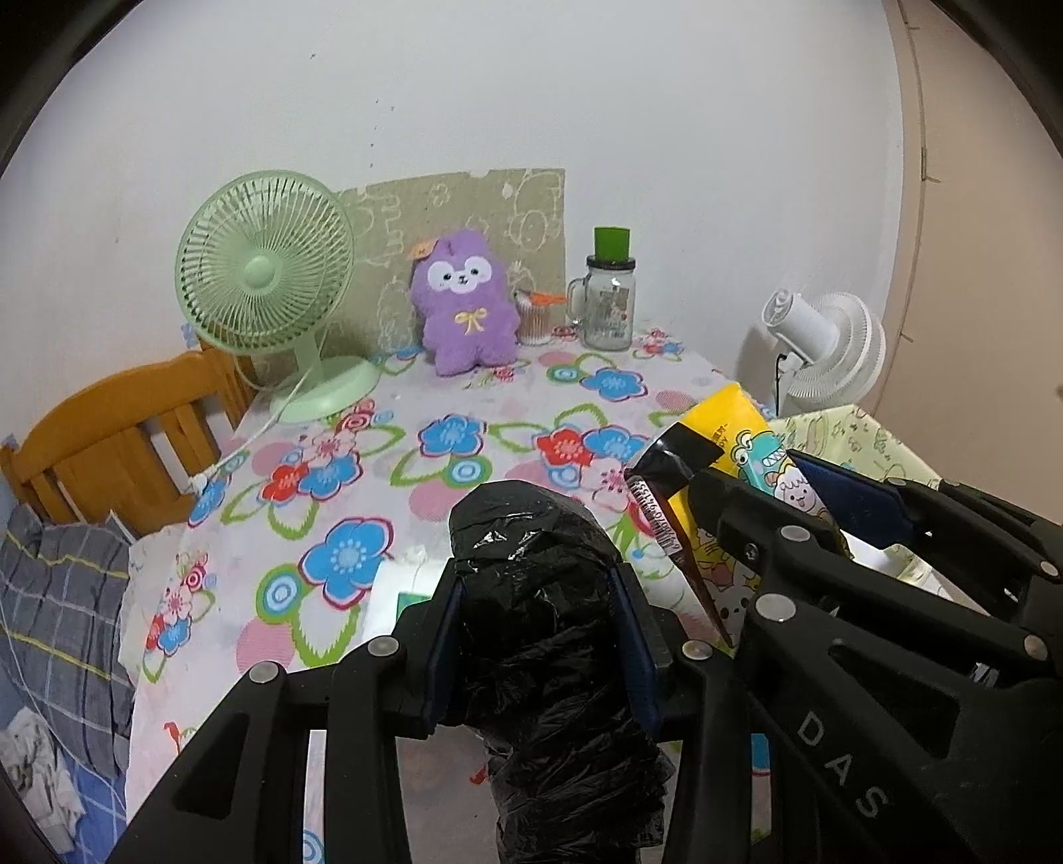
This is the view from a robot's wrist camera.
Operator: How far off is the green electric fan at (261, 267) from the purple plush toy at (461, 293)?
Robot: Approximately 10.8 inches.
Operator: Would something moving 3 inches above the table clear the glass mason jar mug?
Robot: nope
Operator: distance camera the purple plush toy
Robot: 20.4 inches from the camera.
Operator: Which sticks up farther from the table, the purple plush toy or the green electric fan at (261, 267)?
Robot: It's the green electric fan.
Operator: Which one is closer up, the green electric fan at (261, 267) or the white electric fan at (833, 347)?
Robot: That would be the green electric fan.
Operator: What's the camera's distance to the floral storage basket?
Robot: It's roughly 11.6 inches from the lens.
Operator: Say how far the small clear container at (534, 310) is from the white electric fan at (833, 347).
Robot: ~24.0 inches
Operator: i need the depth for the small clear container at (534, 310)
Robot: Somewhere near 23.2 inches.
